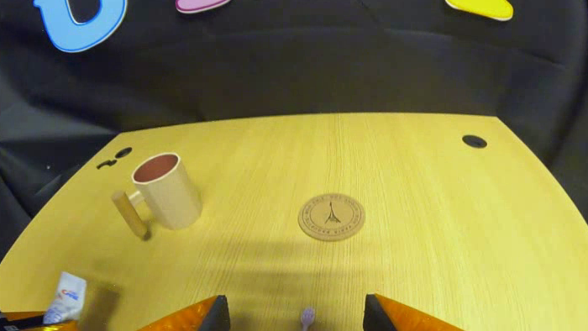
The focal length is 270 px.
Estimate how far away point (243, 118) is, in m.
0.63
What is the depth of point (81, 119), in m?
0.61
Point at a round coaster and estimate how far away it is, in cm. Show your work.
Pixel: (333, 212)
Edge pixels: (298, 217), (364, 217)
Size in pixels = 364 - 298 = 66 px
Real size ≈ 8.6 cm
Depth = focal length · real size / size in pixels = 270 · 8.6 / 66 = 35.2 cm
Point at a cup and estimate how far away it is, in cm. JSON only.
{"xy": [169, 194], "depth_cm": 33.1}
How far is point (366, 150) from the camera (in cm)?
45.9
